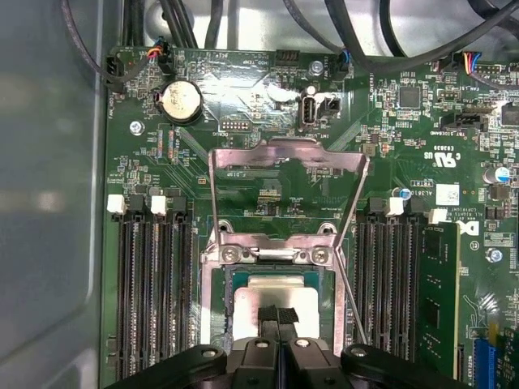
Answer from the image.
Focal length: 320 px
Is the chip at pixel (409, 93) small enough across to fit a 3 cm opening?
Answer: yes
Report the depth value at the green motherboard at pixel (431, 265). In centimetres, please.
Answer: 15.8
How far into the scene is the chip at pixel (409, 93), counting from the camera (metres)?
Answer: 0.175
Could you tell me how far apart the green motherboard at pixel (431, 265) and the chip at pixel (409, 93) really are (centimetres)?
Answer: 9.3
